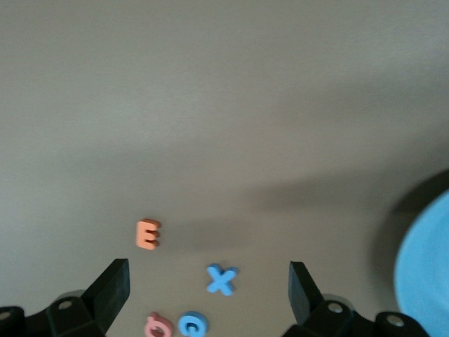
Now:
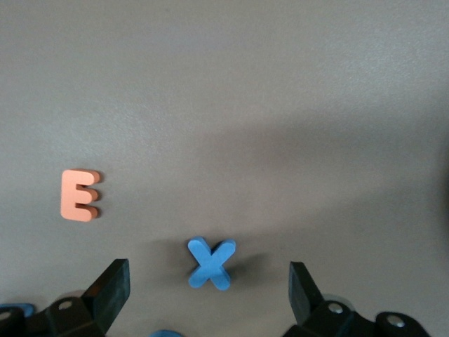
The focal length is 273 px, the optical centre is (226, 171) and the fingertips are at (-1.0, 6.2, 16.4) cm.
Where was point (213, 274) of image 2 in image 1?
[221, 286]
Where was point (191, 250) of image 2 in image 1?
[208, 272]
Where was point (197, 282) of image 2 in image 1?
[211, 289]
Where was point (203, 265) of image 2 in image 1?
[215, 281]
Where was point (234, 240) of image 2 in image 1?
[236, 268]
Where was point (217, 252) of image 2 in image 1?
[225, 274]
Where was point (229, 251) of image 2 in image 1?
[232, 275]
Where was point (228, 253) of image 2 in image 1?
[231, 276]
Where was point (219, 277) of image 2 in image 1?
[225, 288]
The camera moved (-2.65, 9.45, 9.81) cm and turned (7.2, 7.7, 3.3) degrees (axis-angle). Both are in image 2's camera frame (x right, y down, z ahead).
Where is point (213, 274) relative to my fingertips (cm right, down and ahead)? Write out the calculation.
In image 1: (221, 286)
Lens distortion: small
Corrected for the turn = (221, 286) rotated by (-7.2, -7.7, -3.3) degrees = (191, 332)
Disparity in y = 332 - 274 = 58 px
Pixels from centre = 332 - 171 = 161 px
Depth = (focal length * move down - pixels from centre * move ahead) / disparity = (273 * 9.45 - 161 * 9.81) / 58 = (2579.85 - 1579.41) / 58 = 1000.44 / 58 = 17.2 cm
Right of the camera = (x - centre x) * depth / focal length = (213 - 226) * 17.2 / 273 = -0.8 cm
Down from the camera = (y - centre y) * depth / focal length = (274 - 171) * 17.2 / 273 = 6.5 cm
From the fingertips = (right, down, depth) - fingertips = (-0.8, 6.5, 17.2) - (-1.0, 6.2, 16.4) = (0.2, 0.3, 0.8) cm
If I closed now, would that point be between the fingertips? maybe
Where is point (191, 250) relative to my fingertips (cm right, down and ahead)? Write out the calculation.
In image 1: (208, 272)
Lens distortion: small
Corrected for the turn = (208, 272) rotated by (-7.2, -7.7, -3.3) degrees = (176, 317)
Disparity in y = 317 - 250 = 67 px
Pixels from centre = 317 - 171 = 146 px
Depth = (focal length * move down - pixels from centre * move ahead) / disparity = (273 * 9.45 - 146 * 9.81) / 67 = (2579.85 - 1432.26) / 67 = 1147.59 / 67 = 17.1 cm
Right of the camera = (x - centre x) * depth / focal length = (191 - 226) * 17.1 / 273 = -2.2 cm
Down from the camera = (y - centre y) * depth / focal length = (250 - 171) * 17.1 / 273 = 4.9 cm
From the fingertips = (right, down, depth) - fingertips = (-2.2, 4.9, 17.1) - (-1.0, 6.2, 16.4) = (-1.2, -1.3, 0.7) cm
If I closed now, would that point be between the fingertips? maybe
